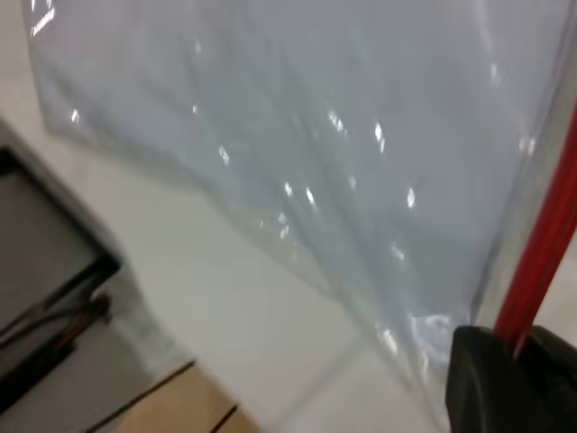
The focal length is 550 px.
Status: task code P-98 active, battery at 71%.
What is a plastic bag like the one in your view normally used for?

Holding or storing items.

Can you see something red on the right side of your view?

Yes, there is.

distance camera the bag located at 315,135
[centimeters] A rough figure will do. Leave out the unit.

21

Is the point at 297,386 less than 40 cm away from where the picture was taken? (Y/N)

Y

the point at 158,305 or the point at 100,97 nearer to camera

point at 100,97

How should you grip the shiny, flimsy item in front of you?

Pinch it gently by an edge.

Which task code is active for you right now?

The active task code is P-98.

